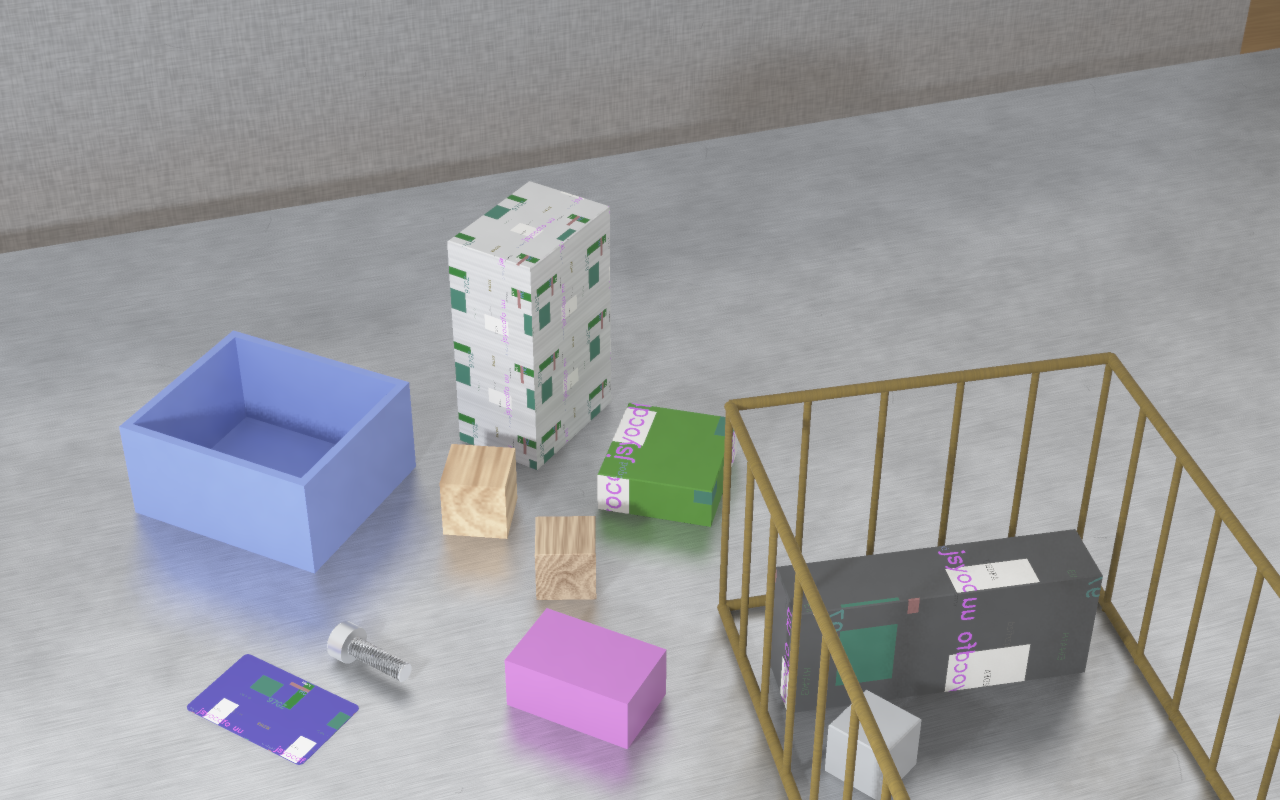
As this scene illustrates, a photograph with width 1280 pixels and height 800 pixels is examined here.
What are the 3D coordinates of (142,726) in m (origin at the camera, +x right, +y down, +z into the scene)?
(-0.283, 0.186, 1.098)

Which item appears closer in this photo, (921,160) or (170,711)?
(170,711)

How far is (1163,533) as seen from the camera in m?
1.084

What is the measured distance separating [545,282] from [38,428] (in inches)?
15.06

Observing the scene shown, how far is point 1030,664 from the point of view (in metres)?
1.123

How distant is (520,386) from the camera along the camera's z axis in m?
1.259

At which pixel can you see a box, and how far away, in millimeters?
[943,617], 1087 millimeters

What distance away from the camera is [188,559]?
1.217 meters

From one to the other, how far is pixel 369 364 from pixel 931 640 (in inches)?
19.52

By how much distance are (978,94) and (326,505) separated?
93.9 centimetres

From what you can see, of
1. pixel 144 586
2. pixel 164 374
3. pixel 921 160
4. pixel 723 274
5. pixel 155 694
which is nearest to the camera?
pixel 155 694

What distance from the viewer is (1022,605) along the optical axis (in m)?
1.093

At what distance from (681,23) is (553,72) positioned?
0.408 feet

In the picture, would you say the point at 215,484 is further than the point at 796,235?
No

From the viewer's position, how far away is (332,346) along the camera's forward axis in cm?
141.3

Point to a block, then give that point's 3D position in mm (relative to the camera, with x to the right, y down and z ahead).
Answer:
[586,677], at (-30, 156, 1082)

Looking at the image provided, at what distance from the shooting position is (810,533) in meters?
1.240

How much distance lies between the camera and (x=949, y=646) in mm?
1101

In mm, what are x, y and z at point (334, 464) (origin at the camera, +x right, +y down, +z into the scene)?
(-189, 40, 1194)
